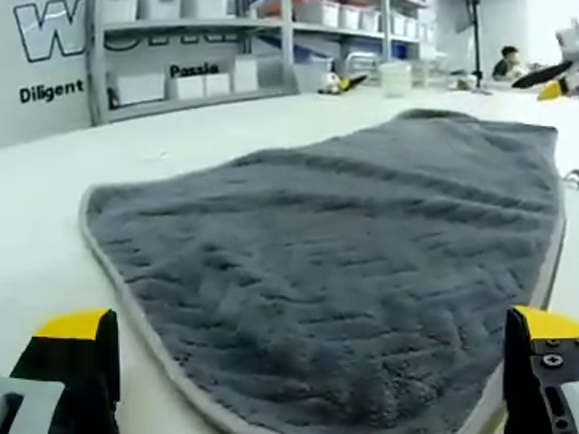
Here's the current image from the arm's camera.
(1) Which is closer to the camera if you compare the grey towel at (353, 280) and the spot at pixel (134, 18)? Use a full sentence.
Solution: Of the two, the grey towel at (353, 280) and the spot at pixel (134, 18), the one nearest the camera is the grey towel at (353, 280).
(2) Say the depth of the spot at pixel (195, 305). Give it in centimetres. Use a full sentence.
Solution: The spot at pixel (195, 305) has a depth from the camera of 14.7cm.
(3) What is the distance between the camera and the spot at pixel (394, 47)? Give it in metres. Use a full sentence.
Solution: In this image, the depth of the spot at pixel (394, 47) is roughly 4.331m.
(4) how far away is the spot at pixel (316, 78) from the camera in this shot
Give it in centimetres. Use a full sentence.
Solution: The spot at pixel (316, 78) is at a depth of 256.4cm.
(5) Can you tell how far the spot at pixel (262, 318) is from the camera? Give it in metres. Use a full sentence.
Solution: The spot at pixel (262, 318) sits 0.139m from the camera.
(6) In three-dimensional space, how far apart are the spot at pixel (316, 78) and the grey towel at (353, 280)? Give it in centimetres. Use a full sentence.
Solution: The direct distance between the spot at pixel (316, 78) and the grey towel at (353, 280) works out to 266.3cm.
